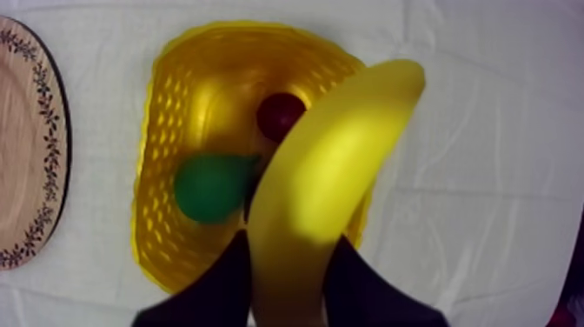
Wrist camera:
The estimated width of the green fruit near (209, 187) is 2.5 inches.
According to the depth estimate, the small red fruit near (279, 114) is 11.5 inches from the camera.
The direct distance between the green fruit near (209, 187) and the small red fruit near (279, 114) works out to 3.4 inches.
